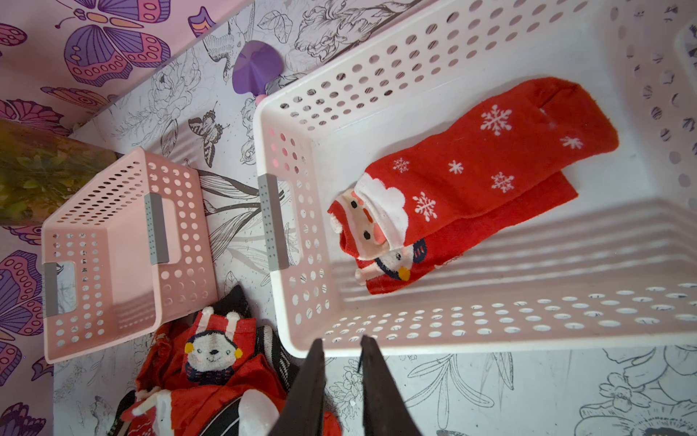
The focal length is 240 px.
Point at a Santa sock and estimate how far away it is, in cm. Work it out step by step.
Location: (538, 128)
Edge pixels: (448, 129), (489, 211)
Size in pixels = √((489 - 448)² + (211 - 129)²) = 92 px
Physical size ≈ 7.3 cm
Depth = focal length × physical size / size in pixels = 240 × 7.3 / 92 = 19.0 cm
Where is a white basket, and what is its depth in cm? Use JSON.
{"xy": [586, 277], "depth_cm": 18.5}
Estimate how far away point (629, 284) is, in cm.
17.1
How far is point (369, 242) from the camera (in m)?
0.231
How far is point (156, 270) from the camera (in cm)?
27.1
